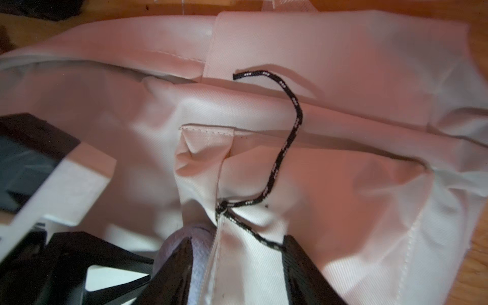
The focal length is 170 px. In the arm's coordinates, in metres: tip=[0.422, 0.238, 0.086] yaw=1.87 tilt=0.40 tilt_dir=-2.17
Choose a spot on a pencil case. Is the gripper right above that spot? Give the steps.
Pencil case: at (199, 248)
Spot straight below the gripper: (246, 229)
Gap right in the picture ~ -0.030 m
Gap up in the picture ~ -0.013 m
Picture right, in the arm's axes = (cos(yaw), sin(yaw)) = (cos(1.87), sin(1.87)) = (-0.295, 0.956)
Picture up, in the arm's axes = (-sin(yaw), cos(yaw)) = (-0.956, -0.295)
Move = gap right * picture right + gap up * picture up = -0.030 * (-0.295, 0.956) + (-0.013) * (-0.956, -0.295) = (0.021, -0.025) m
Target = tip + move = (0.422, 0.238) + (0.021, -0.025) = (0.443, 0.213) m
Distance to move = sqrt(0.021**2 + (-0.025)**2) = 0.033 m
Lined up (within 0.02 m)? 0.033 >= 0.02, so no
